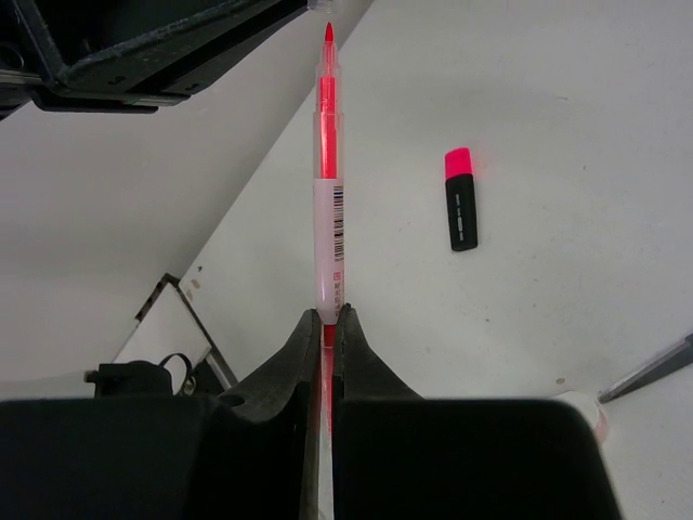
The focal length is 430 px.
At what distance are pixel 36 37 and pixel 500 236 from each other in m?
0.331

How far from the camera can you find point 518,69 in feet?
1.398

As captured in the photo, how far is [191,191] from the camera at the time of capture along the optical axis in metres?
0.667

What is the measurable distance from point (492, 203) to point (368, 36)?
1.269ft

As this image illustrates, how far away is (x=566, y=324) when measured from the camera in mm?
304

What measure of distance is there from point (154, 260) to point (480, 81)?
1.767 ft

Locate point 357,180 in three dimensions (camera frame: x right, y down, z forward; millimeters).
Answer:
(11, -98, 510)

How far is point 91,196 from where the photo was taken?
0.592 metres

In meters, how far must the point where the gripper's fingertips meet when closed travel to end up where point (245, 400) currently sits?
0.078

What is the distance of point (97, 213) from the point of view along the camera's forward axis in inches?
23.87

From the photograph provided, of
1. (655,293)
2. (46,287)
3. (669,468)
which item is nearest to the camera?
(669,468)

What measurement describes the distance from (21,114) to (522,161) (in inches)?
22.64

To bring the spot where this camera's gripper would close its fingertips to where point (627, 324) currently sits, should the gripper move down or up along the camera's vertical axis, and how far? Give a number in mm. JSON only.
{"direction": "down", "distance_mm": 21}

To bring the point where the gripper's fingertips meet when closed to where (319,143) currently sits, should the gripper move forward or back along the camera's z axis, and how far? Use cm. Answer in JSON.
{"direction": "back", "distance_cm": 2.2}

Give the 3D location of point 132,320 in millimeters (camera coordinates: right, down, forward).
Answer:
(-357, 94, 703)

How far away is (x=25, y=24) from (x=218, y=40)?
0.166 feet

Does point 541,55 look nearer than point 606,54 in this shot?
No

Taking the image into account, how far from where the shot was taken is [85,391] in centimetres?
36.6

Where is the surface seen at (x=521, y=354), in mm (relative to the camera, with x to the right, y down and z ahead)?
(128, 68, 314)

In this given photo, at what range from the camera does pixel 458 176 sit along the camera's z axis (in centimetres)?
39.9

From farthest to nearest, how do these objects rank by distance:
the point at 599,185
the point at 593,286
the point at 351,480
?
the point at 599,185
the point at 593,286
the point at 351,480

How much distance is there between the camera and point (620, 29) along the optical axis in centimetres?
37.3

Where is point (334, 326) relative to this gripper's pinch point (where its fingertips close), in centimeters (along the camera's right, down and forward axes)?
(0.1, -0.1, -2.3)

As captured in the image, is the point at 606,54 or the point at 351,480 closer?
the point at 351,480

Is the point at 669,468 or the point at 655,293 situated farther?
the point at 655,293

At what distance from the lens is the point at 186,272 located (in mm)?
678

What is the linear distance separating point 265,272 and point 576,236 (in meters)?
0.360
